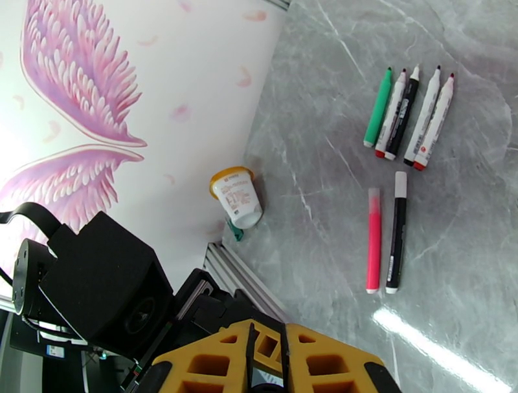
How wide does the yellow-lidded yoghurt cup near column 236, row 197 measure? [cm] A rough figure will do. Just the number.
7
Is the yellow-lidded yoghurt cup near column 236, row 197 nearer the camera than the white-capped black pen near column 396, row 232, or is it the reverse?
white-capped black pen
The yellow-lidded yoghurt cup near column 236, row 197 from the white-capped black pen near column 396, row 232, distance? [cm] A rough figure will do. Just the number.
32
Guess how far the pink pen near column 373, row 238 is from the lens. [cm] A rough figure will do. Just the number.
32
